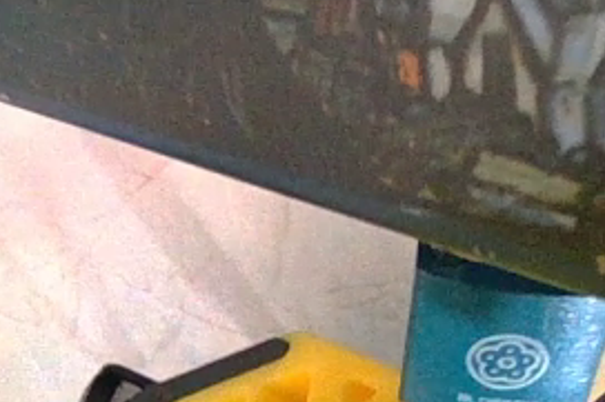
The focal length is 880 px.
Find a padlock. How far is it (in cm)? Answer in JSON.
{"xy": [503, 352], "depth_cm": 10.3}
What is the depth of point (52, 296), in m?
0.297
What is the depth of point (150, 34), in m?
0.083
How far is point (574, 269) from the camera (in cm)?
6.3
